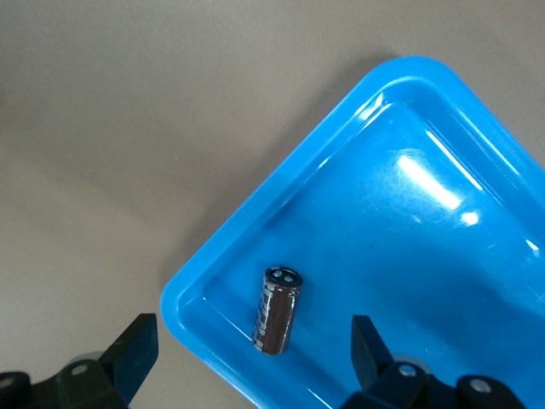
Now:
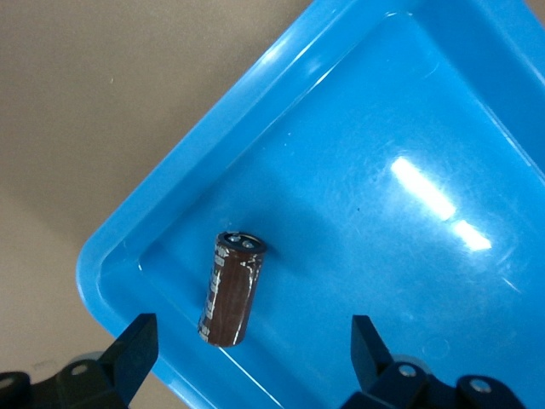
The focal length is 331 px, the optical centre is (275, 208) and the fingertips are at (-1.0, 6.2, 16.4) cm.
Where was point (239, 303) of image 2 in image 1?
[284, 323]
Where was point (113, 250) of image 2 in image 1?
[187, 289]
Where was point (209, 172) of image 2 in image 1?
[260, 224]
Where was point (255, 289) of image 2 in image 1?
[295, 311]
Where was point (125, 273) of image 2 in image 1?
[194, 304]
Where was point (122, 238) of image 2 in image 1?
[194, 280]
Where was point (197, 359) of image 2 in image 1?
[253, 365]
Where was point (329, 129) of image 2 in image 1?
[349, 186]
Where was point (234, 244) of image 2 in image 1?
[278, 280]
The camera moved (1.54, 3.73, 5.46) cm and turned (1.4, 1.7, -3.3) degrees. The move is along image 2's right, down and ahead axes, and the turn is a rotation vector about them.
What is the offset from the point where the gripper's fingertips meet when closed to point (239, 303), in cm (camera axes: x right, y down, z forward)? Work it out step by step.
Match in image 1: (284, 323)
Lens distortion: small
With the camera's turn undone = (284, 323) rotated by (-1.4, -1.7, 3.3) degrees = (267, 332)
Shift in y = 332 - 303 = 29 px
Pixels from centre = 332 - 208 = 124 px
Depth = (focal length * move down - pixels from centre * move ahead) / shift = (331 * 3.73 - 124 * 5.46) / 29 = (1234.63 - 677.04) / 29 = 557.59 / 29 = 19.2 cm
Right of the camera = (x - centre x) * depth / focal length = (239 - 275) * 19.2 / 331 = -2.1 cm
Down from the camera = (y - centre y) * depth / focal length = (303 - 208) * 19.2 / 331 = 5.5 cm
From the fingertips = (right, down, depth) - fingertips = (-2.1, 5.5, 19.2) - (-1.0, 6.2, 16.4) = (-1.1, -0.7, 2.8) cm
Would the fingertips close on that exact spot? no
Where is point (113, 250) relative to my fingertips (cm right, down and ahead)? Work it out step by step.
Match in image 1: (187, 289)
Lens distortion: small
With the camera's turn undone = (187, 289) rotated by (-1.4, -1.7, 3.3) degrees = (171, 293)
Shift in x = 171 - 113 = 58 px
Pixels from centre = 171 - 275 = -104 px
Depth = (focal length * move right - pixels from centre * move ahead) / shift = (331 * 1.54 - (-104) * 5.46) / 58 = (509.74 - (-567.84)) / 58 = 1077.58 / 58 = 18.6 cm
Right of the camera = (x - centre x) * depth / focal length = (113 - 275) * 18.6 / 331 = -9.1 cm
Down from the camera = (y - centre y) * depth / focal length = (250 - 208) * 18.6 / 331 = 2.4 cm
From the fingertips = (right, down, depth) - fingertips = (-9.1, 2.4, 18.6) - (-1.0, 6.2, 16.4) = (-8.1, -3.8, 2.2) cm
Would the fingertips close on that exact spot? no
